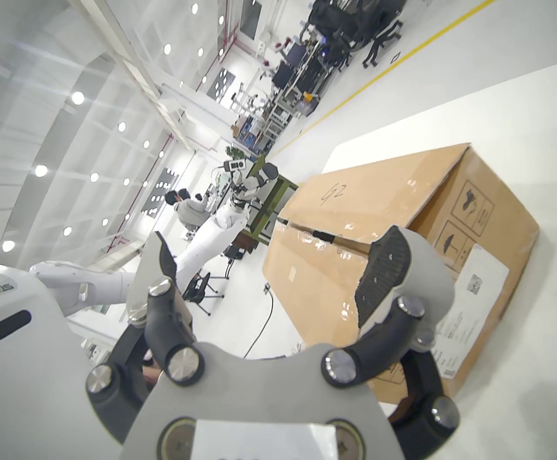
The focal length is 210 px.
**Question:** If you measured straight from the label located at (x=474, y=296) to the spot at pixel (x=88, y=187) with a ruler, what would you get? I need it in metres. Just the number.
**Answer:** 6.04

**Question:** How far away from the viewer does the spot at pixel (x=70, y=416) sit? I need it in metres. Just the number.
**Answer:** 0.27

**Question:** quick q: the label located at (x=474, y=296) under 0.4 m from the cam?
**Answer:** Yes.

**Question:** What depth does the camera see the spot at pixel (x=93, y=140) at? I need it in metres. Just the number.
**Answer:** 4.10

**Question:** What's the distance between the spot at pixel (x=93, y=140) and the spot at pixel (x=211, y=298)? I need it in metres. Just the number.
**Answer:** 4.00

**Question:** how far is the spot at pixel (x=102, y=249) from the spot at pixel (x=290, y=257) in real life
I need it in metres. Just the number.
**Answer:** 6.92

